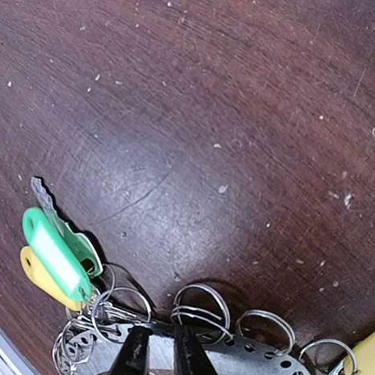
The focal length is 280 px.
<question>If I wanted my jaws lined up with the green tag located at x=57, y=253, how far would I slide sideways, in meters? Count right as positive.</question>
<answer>-0.044</answer>
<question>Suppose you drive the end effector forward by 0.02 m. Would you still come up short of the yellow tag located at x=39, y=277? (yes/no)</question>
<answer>yes</answer>
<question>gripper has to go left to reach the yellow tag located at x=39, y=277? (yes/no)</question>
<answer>yes</answer>
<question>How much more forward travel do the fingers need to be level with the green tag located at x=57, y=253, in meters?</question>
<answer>0.026</answer>
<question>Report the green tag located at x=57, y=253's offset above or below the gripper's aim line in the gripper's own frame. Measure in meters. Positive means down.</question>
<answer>-0.020</answer>
